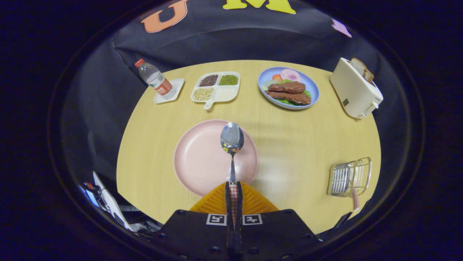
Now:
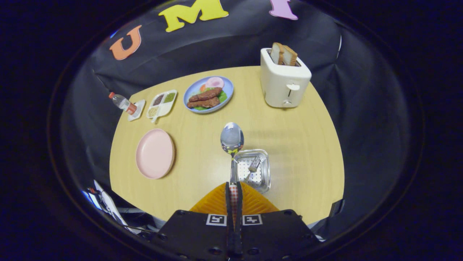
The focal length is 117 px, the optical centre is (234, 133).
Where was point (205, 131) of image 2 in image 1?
[296, 132]
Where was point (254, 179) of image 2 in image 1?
[340, 186]
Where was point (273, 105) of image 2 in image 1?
[350, 114]
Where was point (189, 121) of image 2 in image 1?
[269, 116]
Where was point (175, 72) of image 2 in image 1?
[224, 54]
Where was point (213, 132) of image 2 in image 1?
[305, 135]
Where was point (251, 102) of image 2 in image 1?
[330, 106]
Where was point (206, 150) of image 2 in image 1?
[300, 157]
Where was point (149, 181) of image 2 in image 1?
[197, 198]
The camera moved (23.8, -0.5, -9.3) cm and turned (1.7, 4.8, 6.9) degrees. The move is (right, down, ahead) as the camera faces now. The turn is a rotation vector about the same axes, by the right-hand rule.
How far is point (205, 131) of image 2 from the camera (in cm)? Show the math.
In image 1: (296, 132)
Lens distortion: too large to triangulate
Depth ≈ 38.9 cm
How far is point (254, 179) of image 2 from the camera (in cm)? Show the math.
In image 1: (340, 186)
Lens distortion: too large to triangulate
Depth ≈ 28.5 cm
